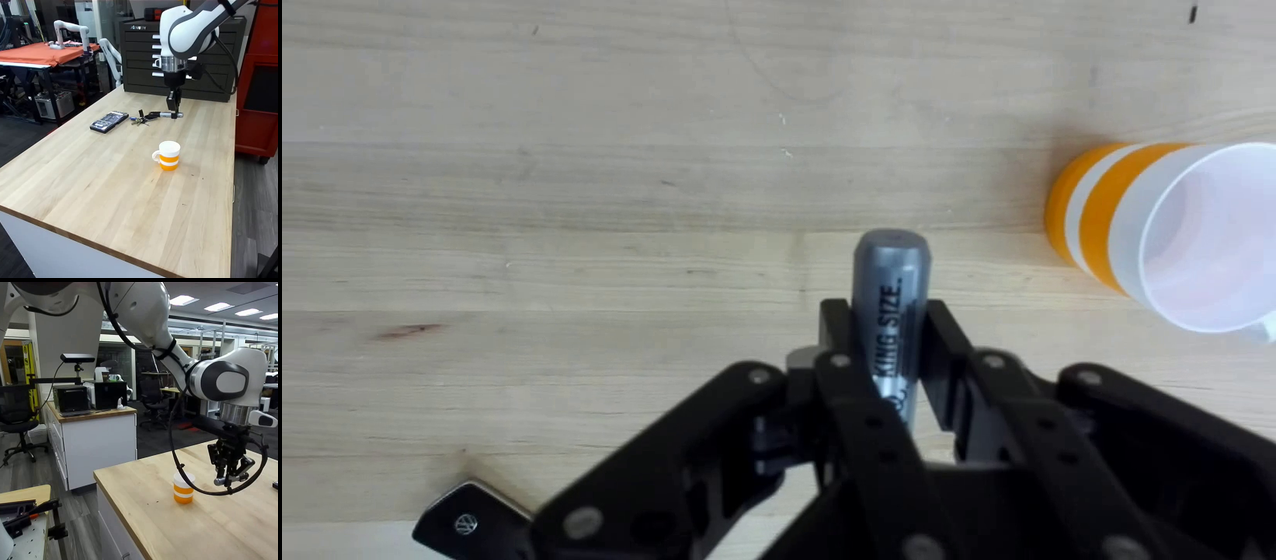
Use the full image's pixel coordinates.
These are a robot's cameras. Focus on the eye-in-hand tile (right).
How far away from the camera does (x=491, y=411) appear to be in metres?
0.313

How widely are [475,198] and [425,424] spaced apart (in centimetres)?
13.1

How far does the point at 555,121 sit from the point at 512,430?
17.1 centimetres

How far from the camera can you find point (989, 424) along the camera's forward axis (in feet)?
0.363

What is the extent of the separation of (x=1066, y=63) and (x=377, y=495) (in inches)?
17.08

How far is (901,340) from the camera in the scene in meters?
0.156

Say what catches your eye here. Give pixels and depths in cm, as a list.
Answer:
- marker (892, 271): 15.2 cm

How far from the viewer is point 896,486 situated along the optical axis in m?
0.081

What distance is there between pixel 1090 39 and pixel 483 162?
298mm

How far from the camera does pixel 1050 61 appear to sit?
10.77 inches

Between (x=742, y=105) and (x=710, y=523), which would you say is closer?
(x=710, y=523)

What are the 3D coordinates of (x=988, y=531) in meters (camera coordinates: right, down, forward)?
(0.030, 0.036, 0.083)

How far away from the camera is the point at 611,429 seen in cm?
31.8

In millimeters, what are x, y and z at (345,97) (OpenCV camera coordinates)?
(-204, -86, 267)

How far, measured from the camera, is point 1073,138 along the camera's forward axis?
28.4 cm

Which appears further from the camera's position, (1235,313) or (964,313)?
(964,313)

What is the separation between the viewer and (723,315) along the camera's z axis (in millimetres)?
303
